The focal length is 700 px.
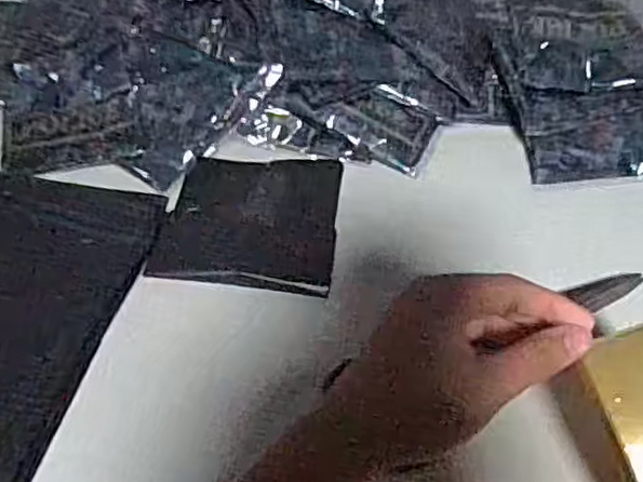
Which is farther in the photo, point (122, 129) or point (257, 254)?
point (122, 129)

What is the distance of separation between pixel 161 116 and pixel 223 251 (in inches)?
5.83

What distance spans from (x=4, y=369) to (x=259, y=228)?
0.21 meters

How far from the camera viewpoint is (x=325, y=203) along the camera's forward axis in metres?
0.58

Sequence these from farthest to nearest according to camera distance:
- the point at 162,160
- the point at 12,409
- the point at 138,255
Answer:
the point at 162,160
the point at 138,255
the point at 12,409

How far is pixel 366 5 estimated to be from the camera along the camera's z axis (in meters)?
0.59

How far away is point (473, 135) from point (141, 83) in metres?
0.30

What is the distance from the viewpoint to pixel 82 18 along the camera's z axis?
673 mm

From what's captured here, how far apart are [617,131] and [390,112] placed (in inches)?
7.62

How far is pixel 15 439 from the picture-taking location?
1.466 feet

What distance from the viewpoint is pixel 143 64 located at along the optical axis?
628 millimetres

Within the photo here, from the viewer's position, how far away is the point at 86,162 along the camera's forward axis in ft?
2.00

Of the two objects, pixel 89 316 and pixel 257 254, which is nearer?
pixel 89 316

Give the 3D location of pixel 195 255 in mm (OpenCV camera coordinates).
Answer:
(-98, 11, 550)

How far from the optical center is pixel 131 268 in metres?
0.54

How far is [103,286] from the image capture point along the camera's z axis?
518 millimetres

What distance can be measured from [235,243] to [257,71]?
0.529 feet

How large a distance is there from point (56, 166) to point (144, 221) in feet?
0.34

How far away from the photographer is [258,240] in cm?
56.0

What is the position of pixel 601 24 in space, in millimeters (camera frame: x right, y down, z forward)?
(256, -199, 636)

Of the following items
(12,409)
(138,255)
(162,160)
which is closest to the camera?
(12,409)

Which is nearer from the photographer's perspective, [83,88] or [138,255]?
[138,255]

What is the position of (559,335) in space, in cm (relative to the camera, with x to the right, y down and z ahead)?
(11.3, 4.5, 33.0)
